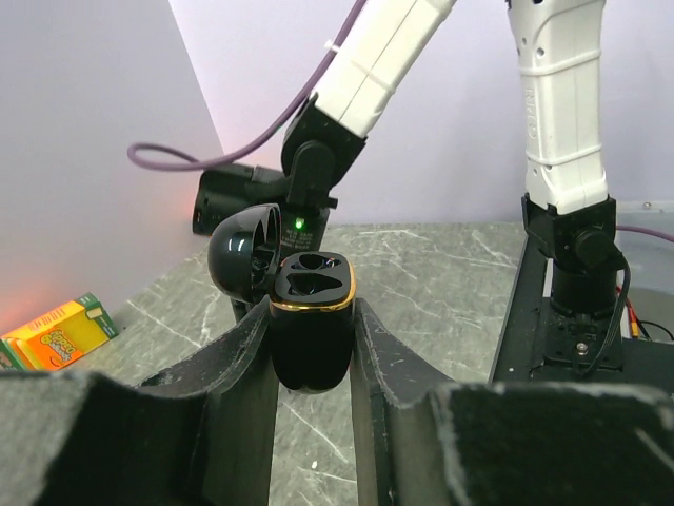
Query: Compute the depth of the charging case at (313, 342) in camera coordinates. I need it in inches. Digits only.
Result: 4.1
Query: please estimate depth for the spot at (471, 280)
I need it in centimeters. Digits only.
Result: 59.1
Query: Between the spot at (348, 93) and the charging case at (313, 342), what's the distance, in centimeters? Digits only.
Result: 26.6
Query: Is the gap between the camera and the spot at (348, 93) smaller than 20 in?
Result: Yes.
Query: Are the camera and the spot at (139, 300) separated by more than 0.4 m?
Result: Yes.
